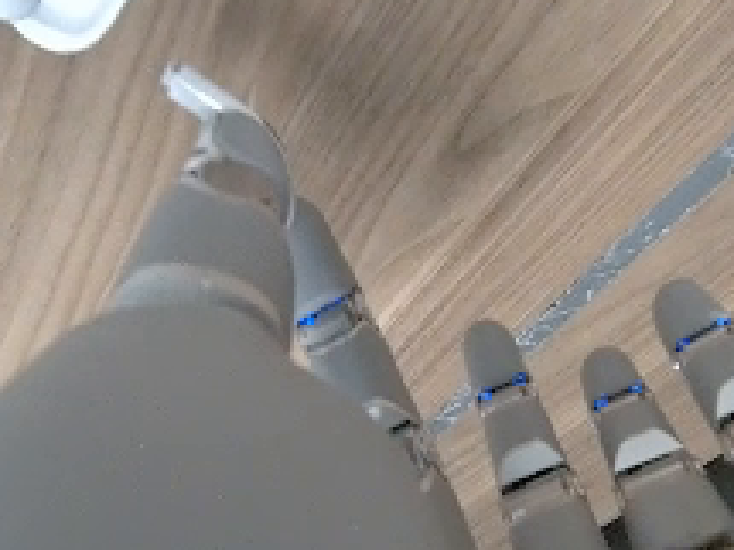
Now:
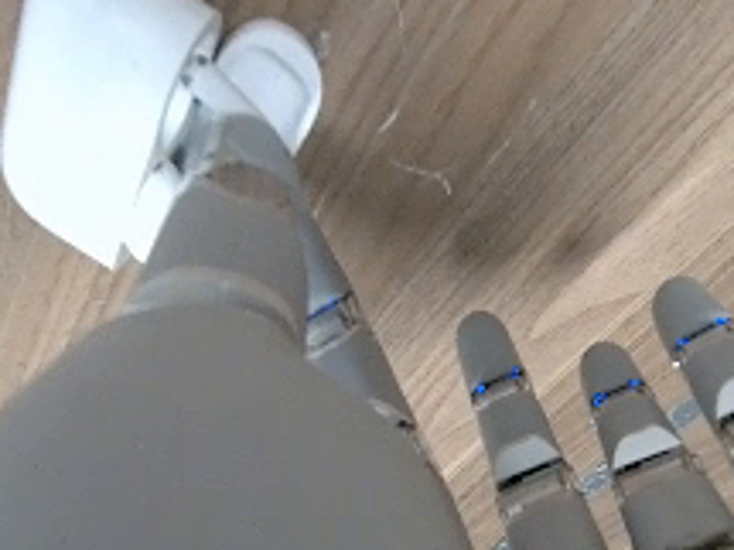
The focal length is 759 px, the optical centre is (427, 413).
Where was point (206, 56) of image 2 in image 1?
out of view
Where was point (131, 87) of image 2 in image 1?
out of view
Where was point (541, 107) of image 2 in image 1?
out of view
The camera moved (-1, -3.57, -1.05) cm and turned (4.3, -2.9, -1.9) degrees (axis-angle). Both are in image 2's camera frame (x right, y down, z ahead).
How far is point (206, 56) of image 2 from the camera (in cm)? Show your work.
Same point in image 1: out of view, so can't triangulate
Depth by eye ≈ 14.1 cm
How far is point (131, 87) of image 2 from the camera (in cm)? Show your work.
Same point in image 1: out of view, so can't triangulate
Depth by eye ≈ 13.7 cm
